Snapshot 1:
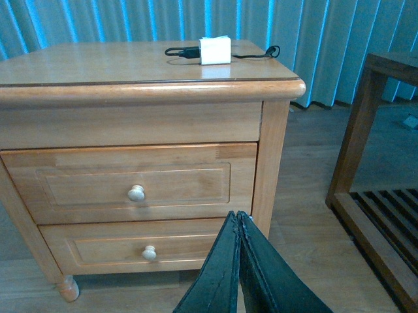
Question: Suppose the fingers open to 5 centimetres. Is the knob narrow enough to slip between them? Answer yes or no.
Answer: yes

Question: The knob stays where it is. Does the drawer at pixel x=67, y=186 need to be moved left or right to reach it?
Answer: right

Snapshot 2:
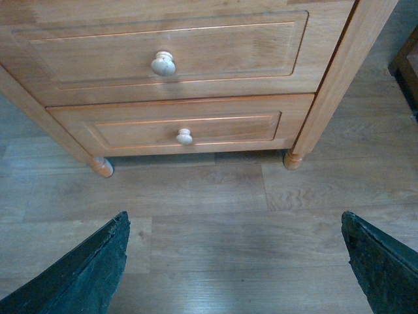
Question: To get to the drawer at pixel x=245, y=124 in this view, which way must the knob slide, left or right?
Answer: right

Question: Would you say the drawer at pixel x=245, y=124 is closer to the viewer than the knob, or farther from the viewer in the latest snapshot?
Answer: farther

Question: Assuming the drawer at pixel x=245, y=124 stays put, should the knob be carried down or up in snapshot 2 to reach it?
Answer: down

